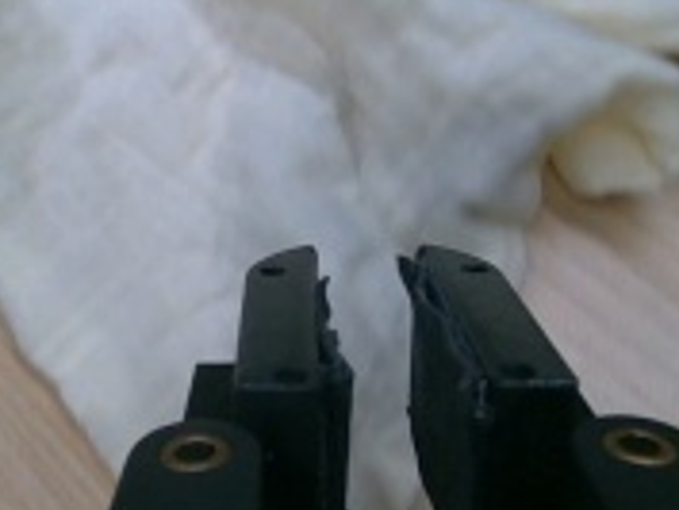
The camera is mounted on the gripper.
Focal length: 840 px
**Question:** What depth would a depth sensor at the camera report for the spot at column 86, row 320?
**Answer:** ~135mm

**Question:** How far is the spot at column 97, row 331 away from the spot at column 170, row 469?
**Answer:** ~73mm

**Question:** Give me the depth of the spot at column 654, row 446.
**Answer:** ~71mm

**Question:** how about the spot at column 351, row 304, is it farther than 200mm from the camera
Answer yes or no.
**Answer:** no

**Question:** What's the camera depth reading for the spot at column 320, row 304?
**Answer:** ~91mm

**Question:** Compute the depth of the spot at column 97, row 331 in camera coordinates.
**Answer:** ~133mm

